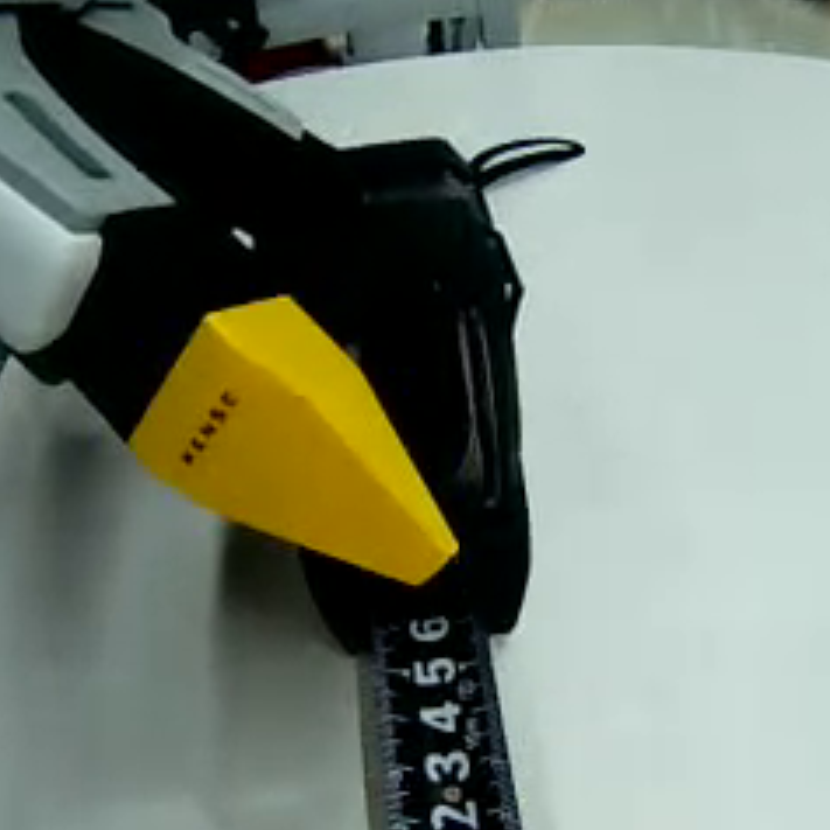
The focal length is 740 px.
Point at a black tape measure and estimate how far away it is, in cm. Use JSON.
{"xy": [436, 751], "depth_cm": 12.3}
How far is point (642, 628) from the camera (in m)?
0.159
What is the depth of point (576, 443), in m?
0.195
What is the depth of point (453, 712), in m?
0.128
